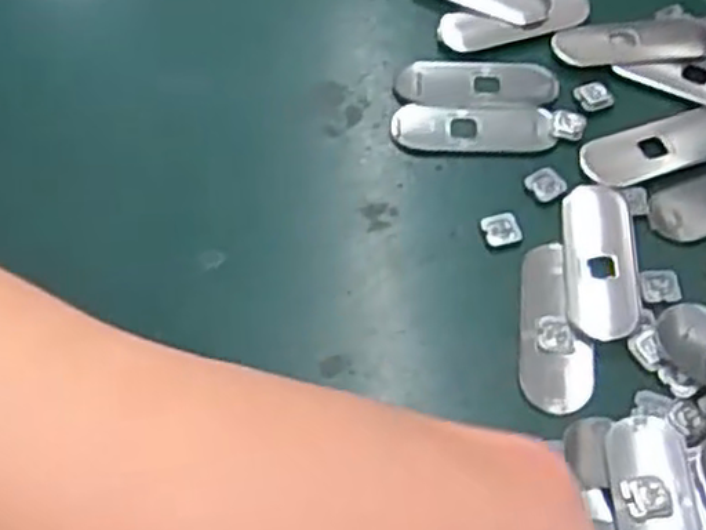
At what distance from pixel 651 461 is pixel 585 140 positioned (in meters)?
0.102

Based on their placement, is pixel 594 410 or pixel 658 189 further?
pixel 658 189

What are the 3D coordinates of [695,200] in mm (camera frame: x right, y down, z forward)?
(99, -19, 280)

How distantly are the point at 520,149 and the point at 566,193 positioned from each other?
21 mm

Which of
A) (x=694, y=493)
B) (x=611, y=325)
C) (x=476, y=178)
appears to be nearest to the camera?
(x=694, y=493)

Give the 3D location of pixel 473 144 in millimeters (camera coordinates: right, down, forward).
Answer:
(37, -37, 292)

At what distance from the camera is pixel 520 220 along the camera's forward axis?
0.276 metres

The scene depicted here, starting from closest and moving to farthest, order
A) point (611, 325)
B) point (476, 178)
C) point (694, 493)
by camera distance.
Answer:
point (694, 493) → point (611, 325) → point (476, 178)

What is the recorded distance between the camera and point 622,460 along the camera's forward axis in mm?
235

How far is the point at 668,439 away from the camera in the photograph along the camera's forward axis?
0.237 metres

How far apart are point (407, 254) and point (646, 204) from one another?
7.0 centimetres

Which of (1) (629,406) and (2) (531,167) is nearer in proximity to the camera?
(1) (629,406)

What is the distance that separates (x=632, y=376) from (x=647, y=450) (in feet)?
0.071

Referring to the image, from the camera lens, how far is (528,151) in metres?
0.291

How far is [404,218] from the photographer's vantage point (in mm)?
279

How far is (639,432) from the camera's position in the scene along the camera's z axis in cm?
23.9

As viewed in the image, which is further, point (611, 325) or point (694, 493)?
point (611, 325)

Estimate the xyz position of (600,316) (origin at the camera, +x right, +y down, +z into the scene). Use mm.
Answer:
(66, 14, 258)

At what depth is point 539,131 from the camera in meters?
0.293

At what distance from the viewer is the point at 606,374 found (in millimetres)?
250

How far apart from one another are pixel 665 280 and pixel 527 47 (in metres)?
0.092

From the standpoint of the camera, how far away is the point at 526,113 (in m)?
0.296

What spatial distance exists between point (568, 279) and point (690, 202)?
46 mm
